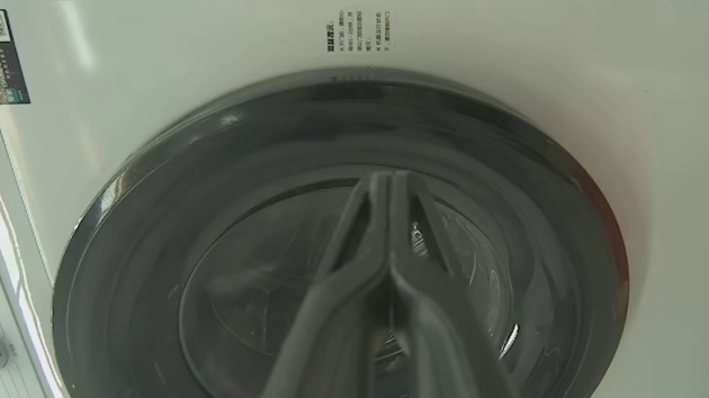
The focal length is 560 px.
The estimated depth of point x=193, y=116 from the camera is 0.415 m.
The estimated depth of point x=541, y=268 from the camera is 0.477 m.
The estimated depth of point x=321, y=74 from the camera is 0.400 m.
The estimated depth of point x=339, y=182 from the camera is 0.451 m.
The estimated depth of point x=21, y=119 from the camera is 0.436 m.
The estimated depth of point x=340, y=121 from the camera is 0.408 m.
